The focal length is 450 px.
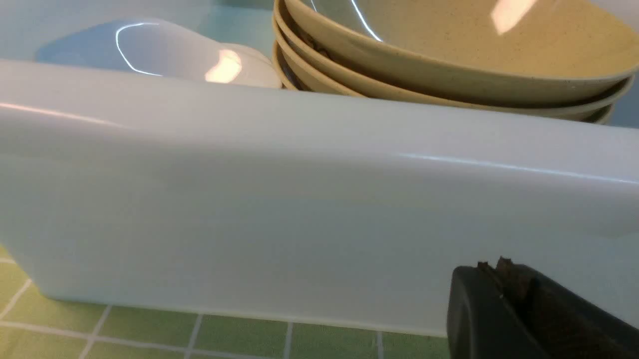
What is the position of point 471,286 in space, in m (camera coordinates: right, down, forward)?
(0.034, 0.023, 0.102)

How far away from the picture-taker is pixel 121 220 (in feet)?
0.528

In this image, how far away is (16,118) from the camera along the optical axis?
5.04 inches

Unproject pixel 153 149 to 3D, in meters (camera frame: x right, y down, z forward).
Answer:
(-0.049, -0.010, 0.131)

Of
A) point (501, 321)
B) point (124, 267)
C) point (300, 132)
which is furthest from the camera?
point (124, 267)

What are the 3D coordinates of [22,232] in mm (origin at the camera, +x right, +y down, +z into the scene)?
(-113, 18, 171)

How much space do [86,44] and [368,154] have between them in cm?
22.1

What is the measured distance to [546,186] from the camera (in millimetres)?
129

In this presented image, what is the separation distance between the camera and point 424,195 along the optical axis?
0.451 feet

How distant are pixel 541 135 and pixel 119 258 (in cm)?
16.2

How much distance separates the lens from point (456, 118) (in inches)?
5.68

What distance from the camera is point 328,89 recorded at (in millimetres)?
231

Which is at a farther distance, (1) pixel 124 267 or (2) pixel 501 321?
(1) pixel 124 267

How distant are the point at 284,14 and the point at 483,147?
15.3cm

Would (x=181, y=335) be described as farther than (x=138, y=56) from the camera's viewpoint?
No

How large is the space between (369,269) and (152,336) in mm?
111

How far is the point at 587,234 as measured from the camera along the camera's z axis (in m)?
0.145

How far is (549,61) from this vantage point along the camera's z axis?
296 millimetres

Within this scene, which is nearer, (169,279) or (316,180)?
(316,180)

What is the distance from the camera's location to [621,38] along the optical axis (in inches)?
10.06

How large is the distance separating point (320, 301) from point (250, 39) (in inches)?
14.88

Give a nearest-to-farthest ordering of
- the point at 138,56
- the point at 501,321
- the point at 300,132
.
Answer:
the point at 501,321 < the point at 300,132 < the point at 138,56

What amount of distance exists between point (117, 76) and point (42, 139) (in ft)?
0.098
